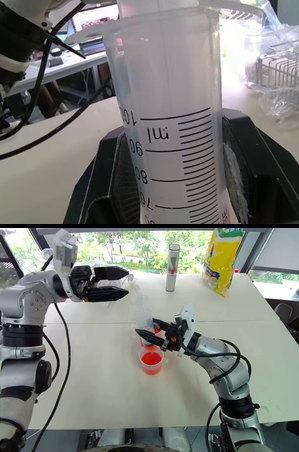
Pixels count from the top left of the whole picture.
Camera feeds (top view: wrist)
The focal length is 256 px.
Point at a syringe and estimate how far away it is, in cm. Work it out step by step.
Position in the image: (168, 148)
Edges: (118, 102), (221, 97)
Size in pixels = √((221 − 118)² + (102 − 97)²) = 103 px
True size ≈ 3.2 cm
Depth = focal length × true size ÷ size in pixels = 256 × 3.2 ÷ 103 = 8.0 cm
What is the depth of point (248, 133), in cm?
7.3
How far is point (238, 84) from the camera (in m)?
0.574
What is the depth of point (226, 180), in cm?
8.7
